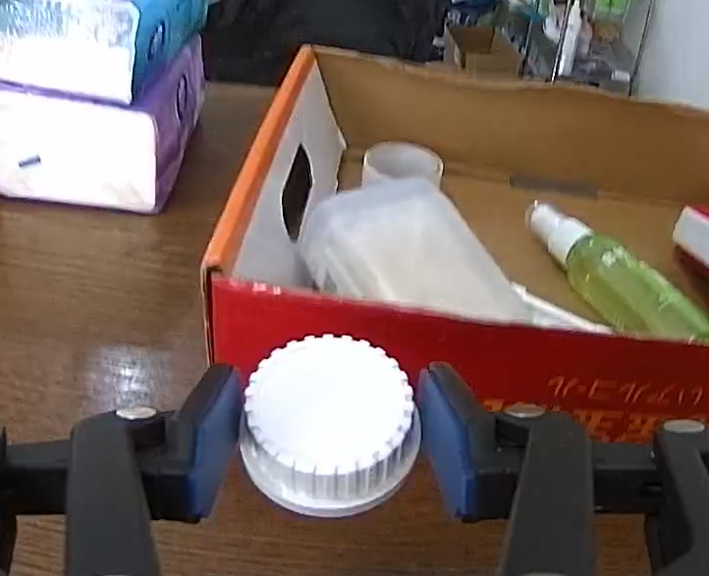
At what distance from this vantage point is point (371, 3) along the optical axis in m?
1.510

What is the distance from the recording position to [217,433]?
0.121 meters

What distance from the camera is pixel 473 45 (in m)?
2.181

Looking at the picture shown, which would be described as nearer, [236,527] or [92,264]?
[236,527]

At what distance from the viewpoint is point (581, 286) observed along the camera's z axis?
340 mm

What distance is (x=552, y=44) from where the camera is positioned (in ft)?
6.230

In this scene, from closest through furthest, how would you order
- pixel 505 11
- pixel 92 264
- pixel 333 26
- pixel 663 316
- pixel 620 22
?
1. pixel 663 316
2. pixel 92 264
3. pixel 333 26
4. pixel 620 22
5. pixel 505 11

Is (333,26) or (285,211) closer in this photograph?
(285,211)

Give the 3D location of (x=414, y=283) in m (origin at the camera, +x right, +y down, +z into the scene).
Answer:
(0.023, -0.002, 0.280)

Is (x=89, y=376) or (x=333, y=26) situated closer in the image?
(x=89, y=376)

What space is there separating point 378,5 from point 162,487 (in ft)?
5.072

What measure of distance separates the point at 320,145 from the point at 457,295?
0.465 feet

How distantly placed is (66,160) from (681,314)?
1.001 feet

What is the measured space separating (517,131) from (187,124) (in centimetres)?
19.5

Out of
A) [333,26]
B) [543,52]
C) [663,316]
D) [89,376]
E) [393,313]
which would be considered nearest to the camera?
[393,313]

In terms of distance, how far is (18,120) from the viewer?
0.338 meters

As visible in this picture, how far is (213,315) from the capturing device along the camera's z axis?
0.236 meters

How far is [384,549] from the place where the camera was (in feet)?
0.769

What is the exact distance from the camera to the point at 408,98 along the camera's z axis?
413 mm

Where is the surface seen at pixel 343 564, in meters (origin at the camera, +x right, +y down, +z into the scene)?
(-0.003, 0.090, 0.227)

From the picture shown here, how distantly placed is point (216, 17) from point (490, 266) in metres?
1.361

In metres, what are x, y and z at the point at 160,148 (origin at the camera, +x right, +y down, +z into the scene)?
(-0.098, -0.070, 0.359)

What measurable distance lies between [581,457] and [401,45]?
1.504 m
